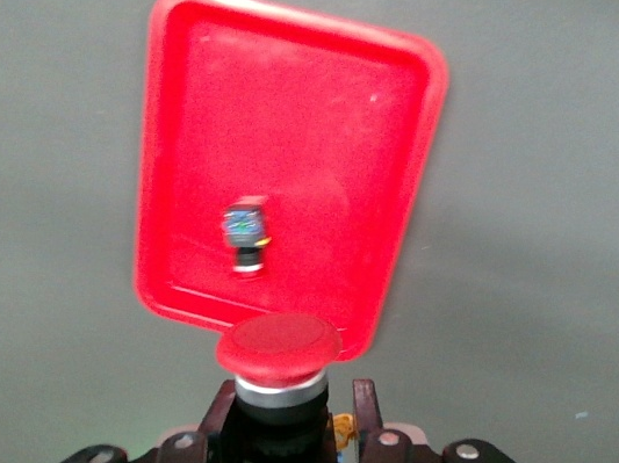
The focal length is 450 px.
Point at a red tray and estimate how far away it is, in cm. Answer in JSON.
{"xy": [302, 109], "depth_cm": 43.0}
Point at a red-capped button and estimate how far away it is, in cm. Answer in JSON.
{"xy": [275, 351], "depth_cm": 13.5}
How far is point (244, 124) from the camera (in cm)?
44.2
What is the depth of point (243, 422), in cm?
13.9
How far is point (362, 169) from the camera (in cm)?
44.4
